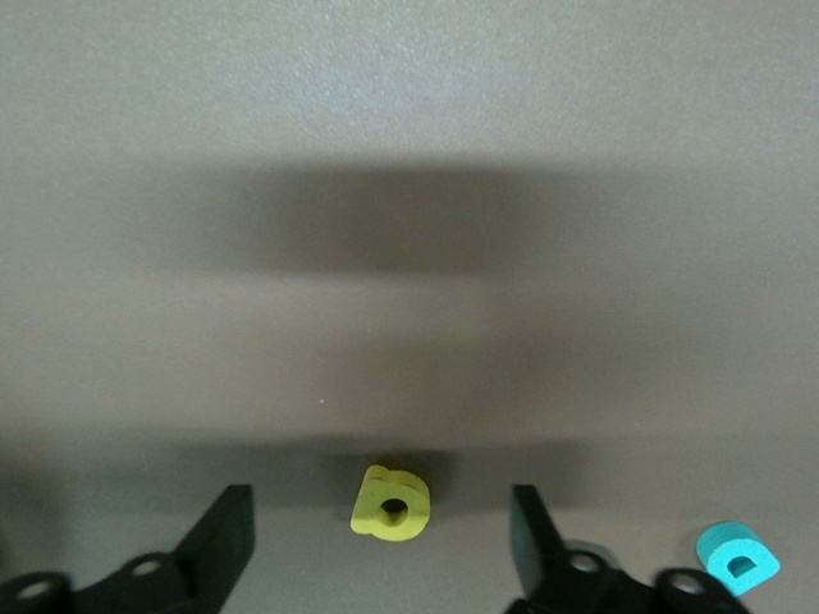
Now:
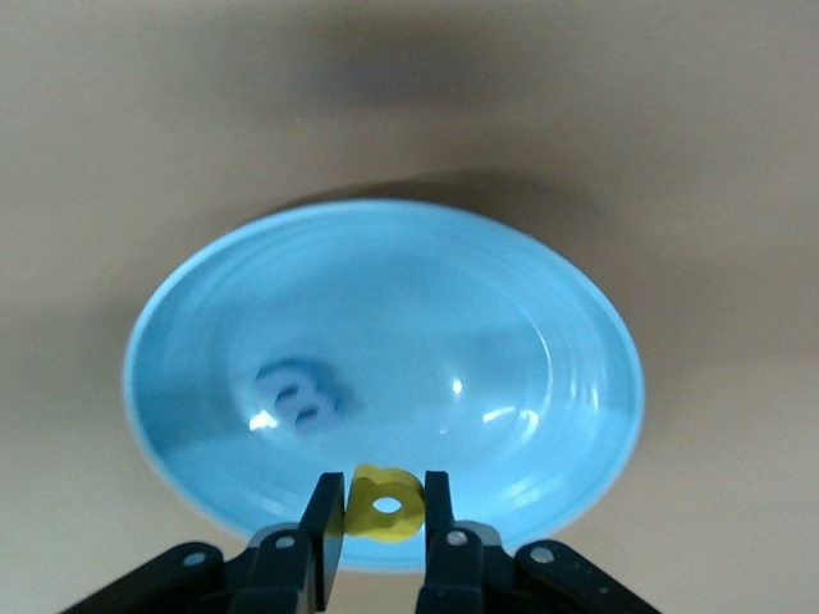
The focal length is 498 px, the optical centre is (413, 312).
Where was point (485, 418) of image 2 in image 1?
out of view
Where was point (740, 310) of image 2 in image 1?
[117, 519]
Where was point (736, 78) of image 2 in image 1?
[4, 284]
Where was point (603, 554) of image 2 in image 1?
out of view
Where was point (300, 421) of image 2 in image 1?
out of view
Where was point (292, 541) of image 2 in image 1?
on the gripper
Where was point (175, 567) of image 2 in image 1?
on the gripper
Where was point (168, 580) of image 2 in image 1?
on the gripper
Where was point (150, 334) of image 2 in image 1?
out of view
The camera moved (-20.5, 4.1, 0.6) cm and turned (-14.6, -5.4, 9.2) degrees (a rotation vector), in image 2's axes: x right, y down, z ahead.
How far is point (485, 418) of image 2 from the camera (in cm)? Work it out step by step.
Same point in image 1: out of view, so can't triangulate
Depth by eye ~ 21.6 cm
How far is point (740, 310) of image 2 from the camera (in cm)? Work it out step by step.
Same point in image 1: (117, 519)
Lens distortion: small
Corrected for the turn = (117, 519) rotated by (14.6, 5.4, -9.2) degrees = (219, 411)
Parallax in x = 219 - 740 = -521 px
Pixels from centre = 219 - 413 = -194 px
Depth = (focal length * move right - pixels from centre * move ahead) / parallax = (498 * (-20.5) - (-194) * 0.6) / (-521) = (-10209 - (-116.4)) / (-521) = -10092.6 / (-521) = 19.4 cm
